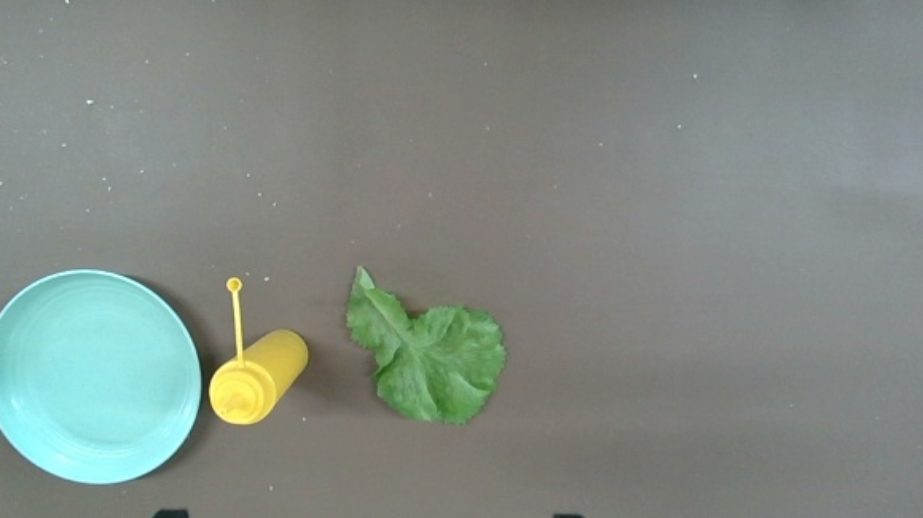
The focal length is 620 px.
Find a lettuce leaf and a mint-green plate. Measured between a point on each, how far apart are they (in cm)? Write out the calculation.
Lettuce leaf: pixel (439, 357), depth ≈ 56.8 cm
Mint-green plate: pixel (91, 365), depth ≈ 57.2 cm
Offset across the image ≈ 32.4 cm
Depth offset = 57.2 − 56.8 = 0.4 cm
Straight-line distance = √(offset across the image² + depth offset²) = √(32.4² + 0.4²) = 32.4 cm
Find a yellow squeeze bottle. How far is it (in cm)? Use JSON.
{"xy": [247, 384], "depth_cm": 42.7}
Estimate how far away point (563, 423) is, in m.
0.585
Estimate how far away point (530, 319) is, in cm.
57.4
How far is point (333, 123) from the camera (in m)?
0.553
